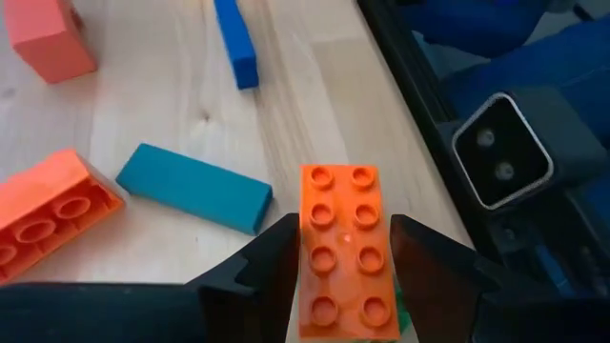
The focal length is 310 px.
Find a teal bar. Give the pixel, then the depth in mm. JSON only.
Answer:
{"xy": [193, 187], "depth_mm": 148}

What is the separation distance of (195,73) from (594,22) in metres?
0.559

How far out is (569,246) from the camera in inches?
4.89

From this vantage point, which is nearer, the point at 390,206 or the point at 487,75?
the point at 390,206

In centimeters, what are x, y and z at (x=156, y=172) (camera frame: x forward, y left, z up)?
(15.0, 7.4, 0.1)

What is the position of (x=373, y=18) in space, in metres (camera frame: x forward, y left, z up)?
(0.236, -0.050, 0.120)

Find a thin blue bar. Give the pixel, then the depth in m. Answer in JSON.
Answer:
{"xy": [234, 43], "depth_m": 0.183}

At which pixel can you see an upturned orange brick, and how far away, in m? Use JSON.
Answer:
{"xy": [48, 211], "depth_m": 0.127}

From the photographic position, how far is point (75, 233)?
0.144 metres

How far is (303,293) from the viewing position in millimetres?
101

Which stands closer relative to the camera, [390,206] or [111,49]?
[390,206]

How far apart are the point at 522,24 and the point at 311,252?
0.857 metres

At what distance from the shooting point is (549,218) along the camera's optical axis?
12.9 centimetres

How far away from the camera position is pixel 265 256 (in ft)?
0.233

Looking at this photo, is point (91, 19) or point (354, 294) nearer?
point (354, 294)

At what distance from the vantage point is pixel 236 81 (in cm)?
19.0

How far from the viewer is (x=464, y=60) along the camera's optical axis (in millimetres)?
758

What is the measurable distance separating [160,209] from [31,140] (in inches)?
3.49

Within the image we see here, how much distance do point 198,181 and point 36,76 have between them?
0.463 ft

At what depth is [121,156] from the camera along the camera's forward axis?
0.168m
